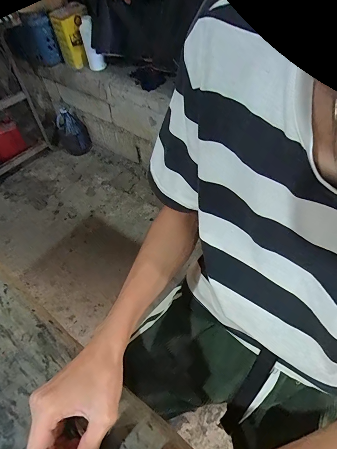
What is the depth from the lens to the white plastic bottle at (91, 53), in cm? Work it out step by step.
Edges: (81, 16), (100, 71)
Physical size across the line of sight ≈ 29.0 cm
Size in pixels = √((100 − 81)² + (71 − 16)²) = 58 px
Focal length ≈ 290 px
Distance = focal length × physical size / size in pixels = 290 × 29.0 / 58 = 145.0 cm
